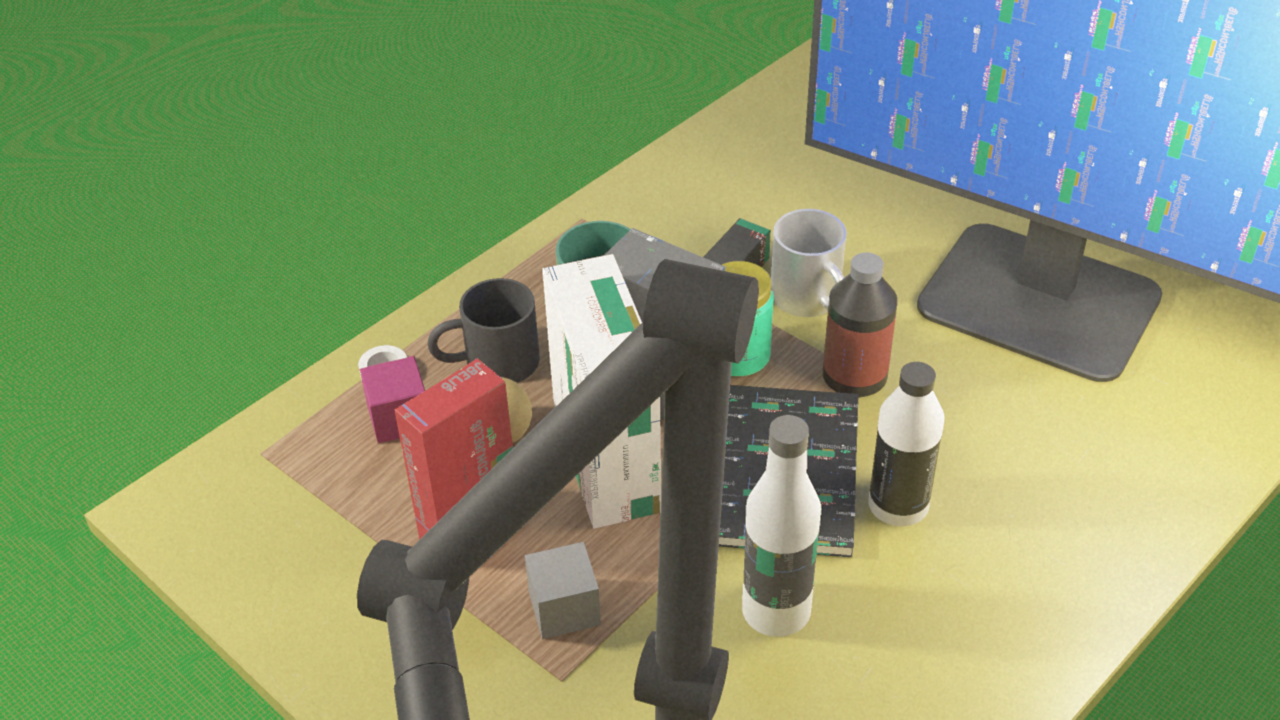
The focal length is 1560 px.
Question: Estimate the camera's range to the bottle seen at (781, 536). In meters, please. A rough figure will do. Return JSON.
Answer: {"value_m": 1.2}

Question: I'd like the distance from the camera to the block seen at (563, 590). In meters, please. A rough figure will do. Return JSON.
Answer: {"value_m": 1.3}

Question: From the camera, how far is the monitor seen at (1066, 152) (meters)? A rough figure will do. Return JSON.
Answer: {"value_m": 1.5}

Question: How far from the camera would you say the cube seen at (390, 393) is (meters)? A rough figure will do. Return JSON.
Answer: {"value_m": 1.5}

